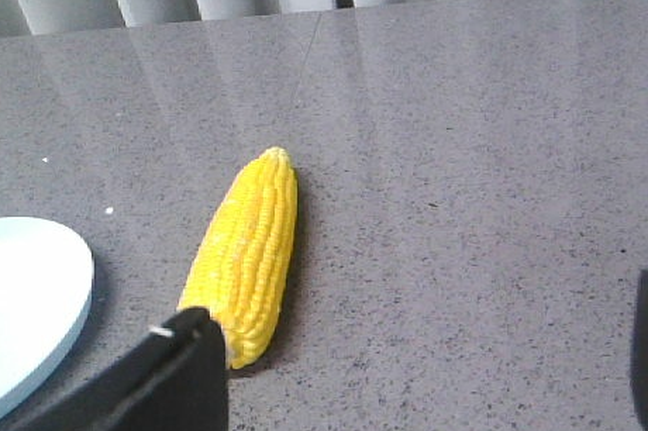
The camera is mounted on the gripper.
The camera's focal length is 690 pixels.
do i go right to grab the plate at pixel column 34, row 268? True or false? false
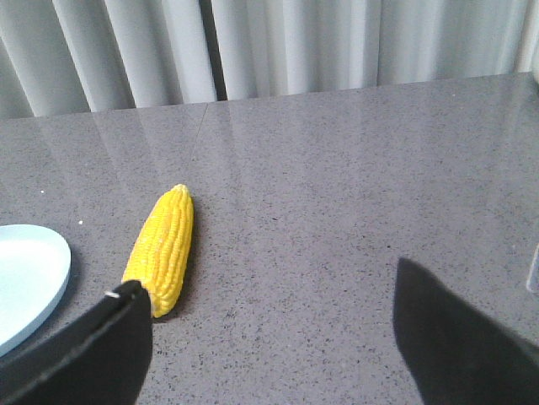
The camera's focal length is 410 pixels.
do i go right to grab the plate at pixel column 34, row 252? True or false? false
